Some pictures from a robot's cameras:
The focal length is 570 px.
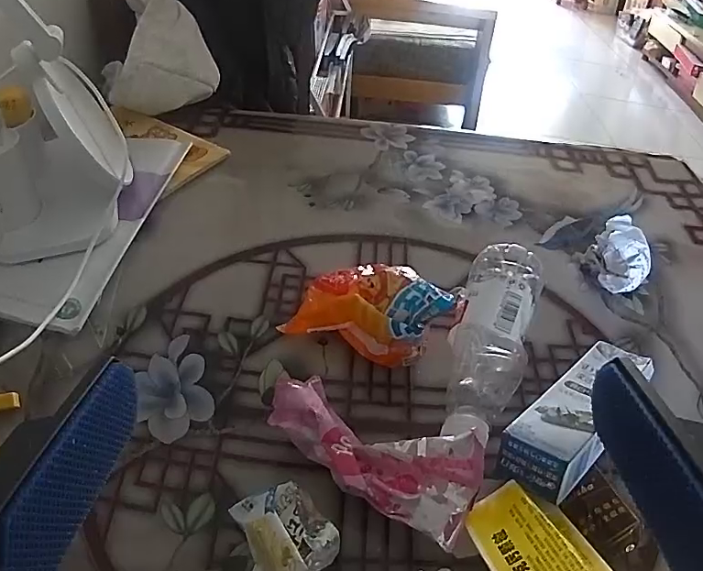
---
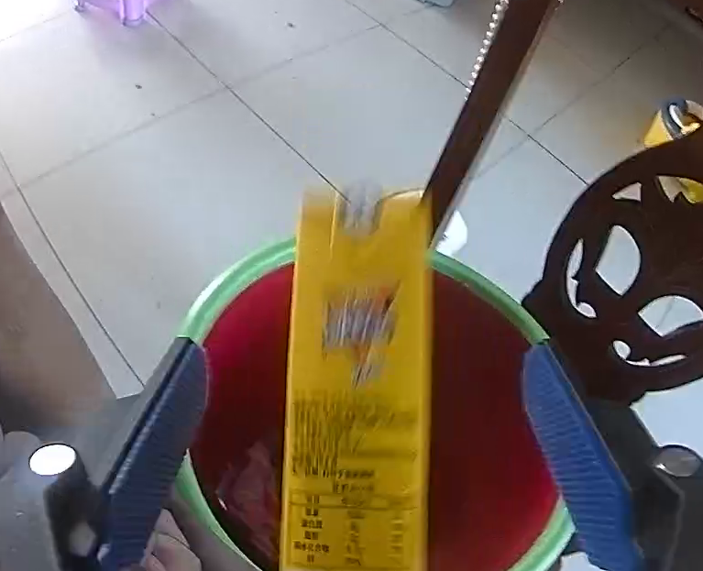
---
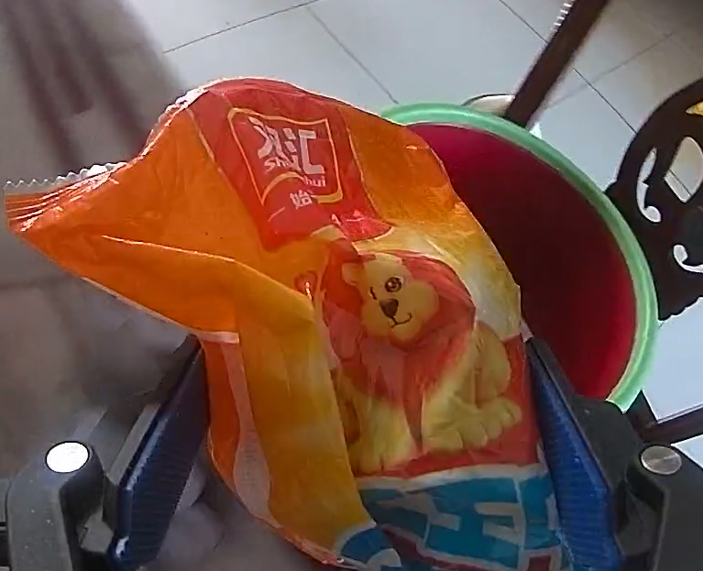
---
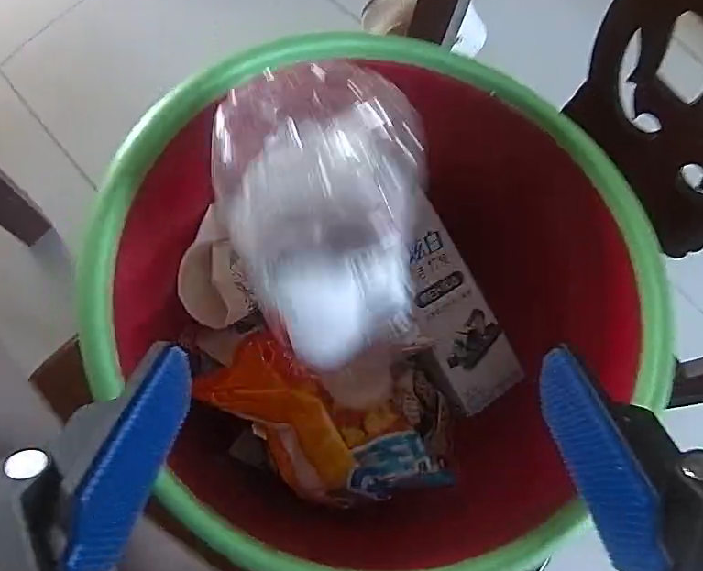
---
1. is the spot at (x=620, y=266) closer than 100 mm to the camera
no
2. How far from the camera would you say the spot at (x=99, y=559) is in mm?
71 mm
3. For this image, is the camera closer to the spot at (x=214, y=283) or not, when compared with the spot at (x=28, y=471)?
no
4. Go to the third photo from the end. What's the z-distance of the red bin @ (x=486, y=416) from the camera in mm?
409 mm
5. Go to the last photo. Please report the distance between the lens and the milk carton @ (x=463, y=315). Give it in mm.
323 mm
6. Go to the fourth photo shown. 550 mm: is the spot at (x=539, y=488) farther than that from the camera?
no
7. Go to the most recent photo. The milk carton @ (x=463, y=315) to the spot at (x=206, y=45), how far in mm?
872 mm
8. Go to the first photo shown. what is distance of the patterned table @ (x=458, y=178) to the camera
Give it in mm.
631 mm
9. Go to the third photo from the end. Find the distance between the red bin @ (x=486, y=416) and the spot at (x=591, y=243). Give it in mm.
149 mm
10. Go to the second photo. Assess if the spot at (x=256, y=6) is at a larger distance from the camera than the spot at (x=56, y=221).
yes
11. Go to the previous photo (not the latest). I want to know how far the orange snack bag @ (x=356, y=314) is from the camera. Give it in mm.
97 mm
